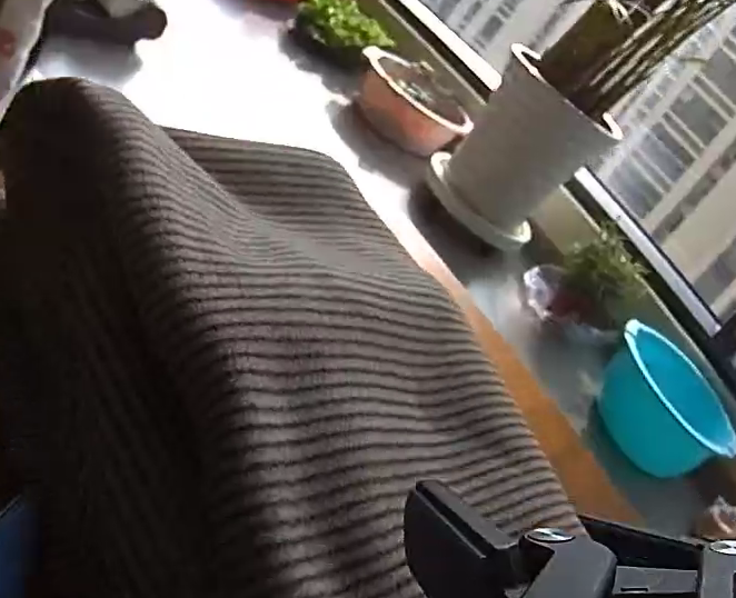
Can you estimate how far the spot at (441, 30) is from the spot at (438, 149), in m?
Approximately 0.58 m

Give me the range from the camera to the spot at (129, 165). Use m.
Approximately 0.18 m

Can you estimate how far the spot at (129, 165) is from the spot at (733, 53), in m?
Approximately 2.15 m

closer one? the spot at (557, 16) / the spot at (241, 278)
The spot at (241, 278)

